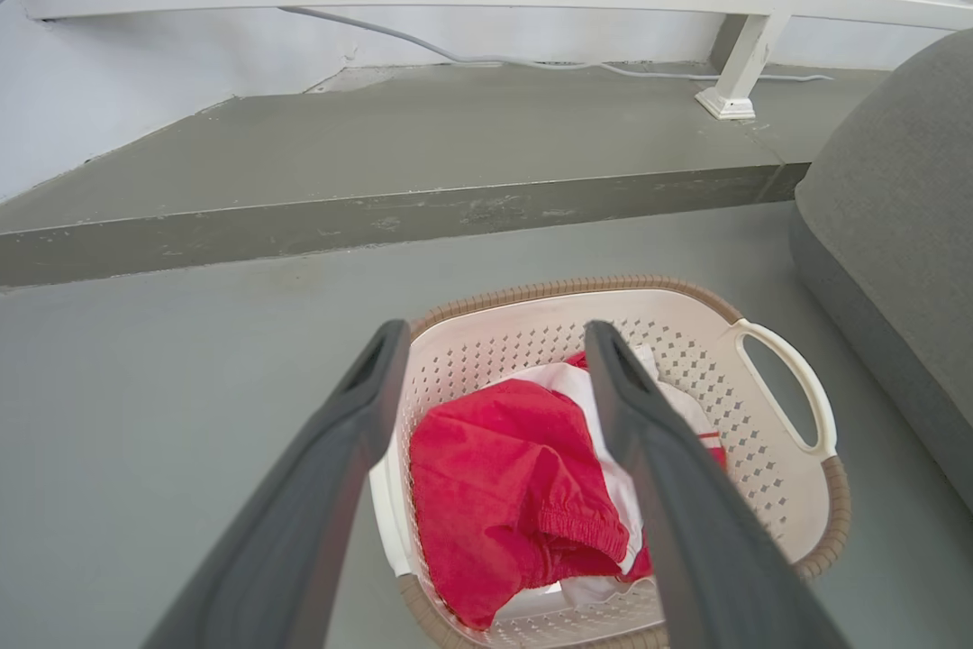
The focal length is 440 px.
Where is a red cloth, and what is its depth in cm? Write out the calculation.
Position in the image: (516, 516)
Edge pixels: (468, 395), (541, 586)
Apparent size = sqrt((541 - 468)**2 + (586 - 395)**2) = 204 px
Physical size ~ 14.2 cm
Distance from the camera = focal length * physical size / apparent size = 440 * 14.2 / 204 = 30.6 cm
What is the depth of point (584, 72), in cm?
71.3
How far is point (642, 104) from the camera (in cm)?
66.5
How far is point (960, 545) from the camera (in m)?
0.363
